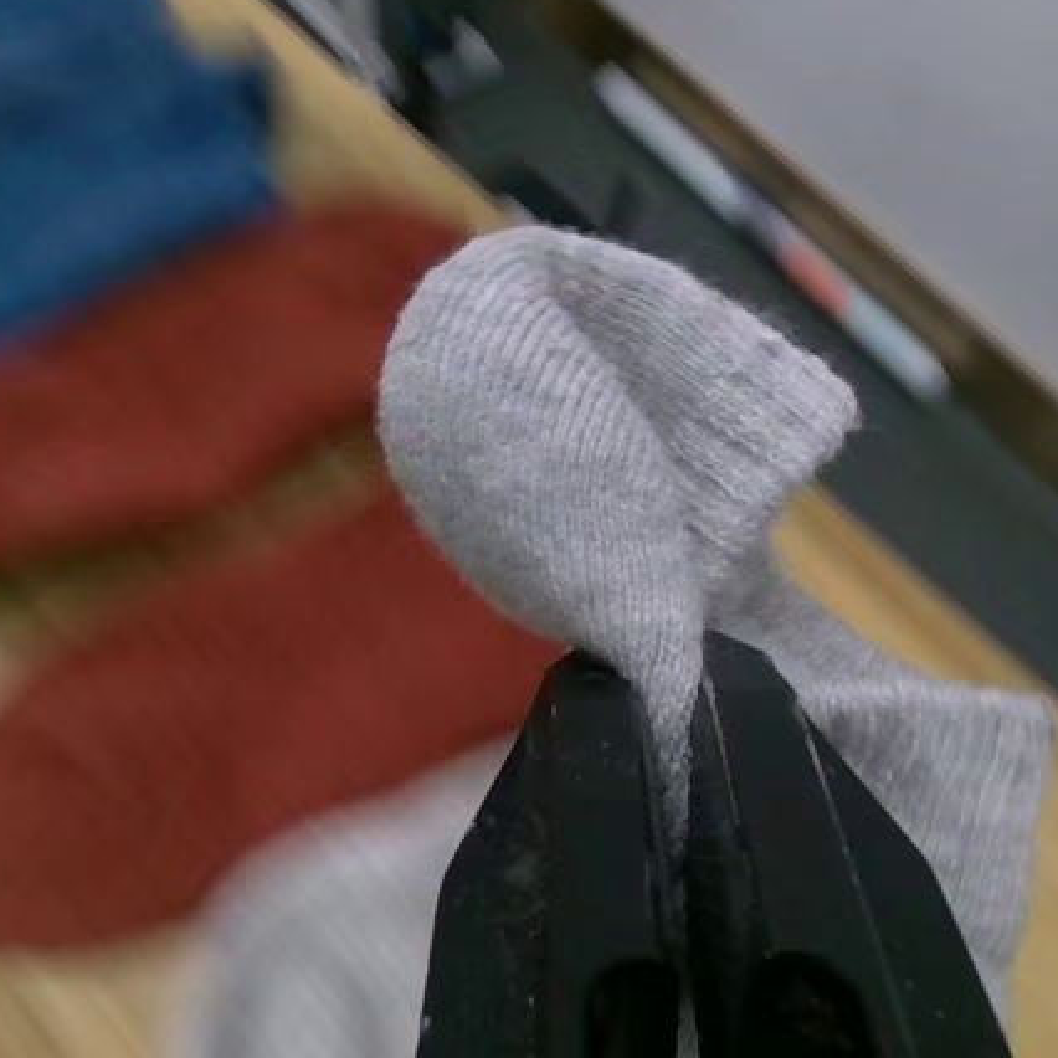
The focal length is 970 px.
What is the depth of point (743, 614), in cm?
10.5
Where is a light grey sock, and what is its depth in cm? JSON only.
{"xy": [599, 430], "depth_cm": 8.4}
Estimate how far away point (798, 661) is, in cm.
10.8
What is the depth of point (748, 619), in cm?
10.6
